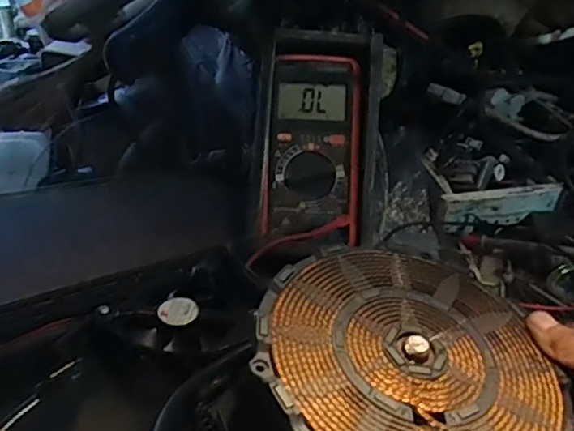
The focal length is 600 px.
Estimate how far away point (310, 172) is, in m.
0.509
